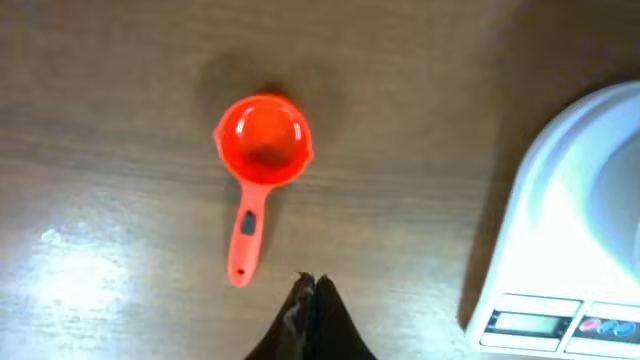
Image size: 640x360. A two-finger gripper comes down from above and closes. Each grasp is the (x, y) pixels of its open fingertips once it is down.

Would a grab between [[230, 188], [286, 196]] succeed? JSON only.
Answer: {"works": true}

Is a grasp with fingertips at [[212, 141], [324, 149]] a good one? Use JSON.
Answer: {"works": true}

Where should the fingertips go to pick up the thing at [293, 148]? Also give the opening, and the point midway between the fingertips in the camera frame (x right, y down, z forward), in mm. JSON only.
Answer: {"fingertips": [[225, 196], [288, 199]], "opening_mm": 45, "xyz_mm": [-47, 13, 237]}

